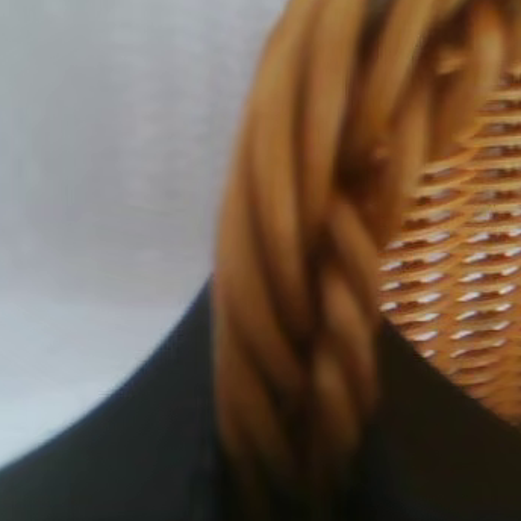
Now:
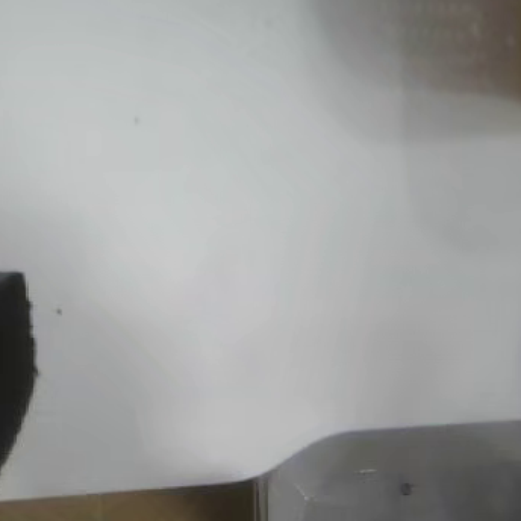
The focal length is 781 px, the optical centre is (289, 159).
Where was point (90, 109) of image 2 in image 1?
out of view
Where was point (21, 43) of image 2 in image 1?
out of view
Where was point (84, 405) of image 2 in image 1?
out of view
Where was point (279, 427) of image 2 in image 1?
out of view
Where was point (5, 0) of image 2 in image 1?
out of view
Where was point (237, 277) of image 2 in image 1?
out of view
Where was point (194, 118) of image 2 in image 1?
out of view
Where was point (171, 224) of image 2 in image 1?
out of view
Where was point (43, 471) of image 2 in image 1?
out of view
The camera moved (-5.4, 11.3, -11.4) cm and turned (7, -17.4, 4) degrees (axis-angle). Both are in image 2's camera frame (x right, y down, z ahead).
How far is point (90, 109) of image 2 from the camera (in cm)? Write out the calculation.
Same point in image 1: out of view, so can't triangulate
Depth ≈ 32.3 cm
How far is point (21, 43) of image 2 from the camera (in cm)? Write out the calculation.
Same point in image 1: out of view, so can't triangulate
Depth ≈ 31.3 cm
